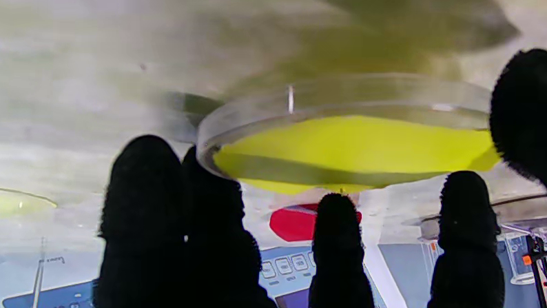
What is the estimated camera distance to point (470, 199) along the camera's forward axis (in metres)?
0.121

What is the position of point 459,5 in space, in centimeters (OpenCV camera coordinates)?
(3.9, -3.1, 7.4)

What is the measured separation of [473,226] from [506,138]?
57mm

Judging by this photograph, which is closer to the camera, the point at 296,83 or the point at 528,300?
the point at 296,83

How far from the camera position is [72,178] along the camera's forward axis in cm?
18.3

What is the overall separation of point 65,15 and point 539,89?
9.2 centimetres

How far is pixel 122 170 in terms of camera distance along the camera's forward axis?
0.094 m

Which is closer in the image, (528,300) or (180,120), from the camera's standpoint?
(180,120)

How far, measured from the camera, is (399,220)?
398 mm

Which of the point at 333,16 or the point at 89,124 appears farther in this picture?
the point at 89,124

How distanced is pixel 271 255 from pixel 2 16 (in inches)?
23.59

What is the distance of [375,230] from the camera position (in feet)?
1.627

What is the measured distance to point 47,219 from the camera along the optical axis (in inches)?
10.71

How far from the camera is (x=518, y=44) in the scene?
87mm

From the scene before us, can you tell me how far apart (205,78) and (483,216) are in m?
0.100

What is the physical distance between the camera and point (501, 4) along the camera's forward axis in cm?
7.3

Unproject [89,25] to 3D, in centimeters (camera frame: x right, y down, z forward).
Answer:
(-3.6, -2.6, 8.2)
